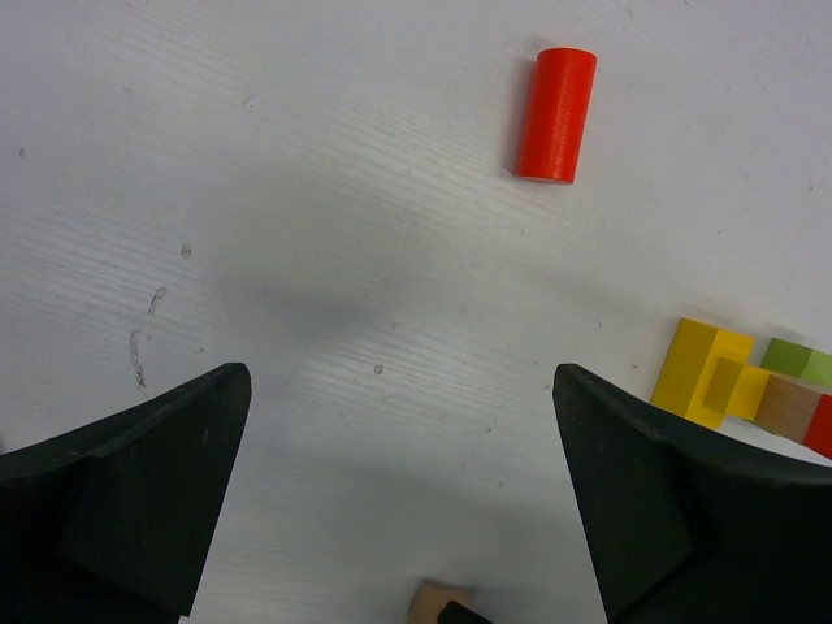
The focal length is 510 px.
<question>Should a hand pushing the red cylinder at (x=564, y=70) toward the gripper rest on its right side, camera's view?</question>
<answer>yes</answer>
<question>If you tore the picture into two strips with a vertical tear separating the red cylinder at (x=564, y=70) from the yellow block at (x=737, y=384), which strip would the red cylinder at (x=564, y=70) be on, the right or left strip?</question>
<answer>left</answer>
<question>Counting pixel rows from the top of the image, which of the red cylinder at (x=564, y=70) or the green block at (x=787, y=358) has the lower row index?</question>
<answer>the red cylinder</answer>
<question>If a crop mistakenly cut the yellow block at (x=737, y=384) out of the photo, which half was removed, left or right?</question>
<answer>right</answer>
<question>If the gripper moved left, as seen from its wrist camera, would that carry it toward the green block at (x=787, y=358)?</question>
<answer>no</answer>
